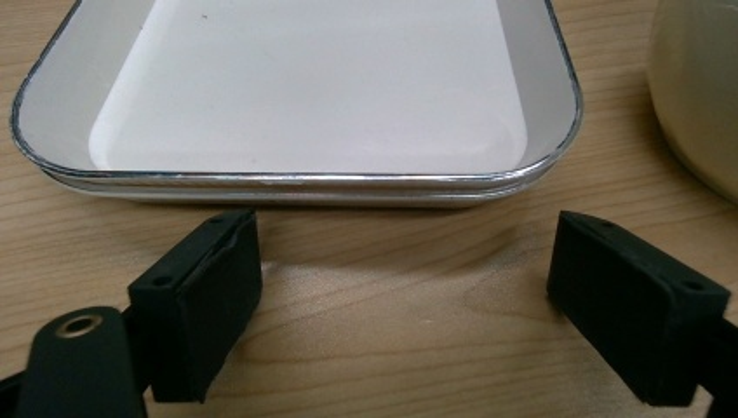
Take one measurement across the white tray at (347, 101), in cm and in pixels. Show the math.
Actual size ~ 15.1 cm
Edges: (16, 102), (580, 102)
Size in the image = 580 - 16 = 564 px
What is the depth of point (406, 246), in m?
0.11
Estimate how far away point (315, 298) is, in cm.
10.1
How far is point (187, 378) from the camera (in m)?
0.06
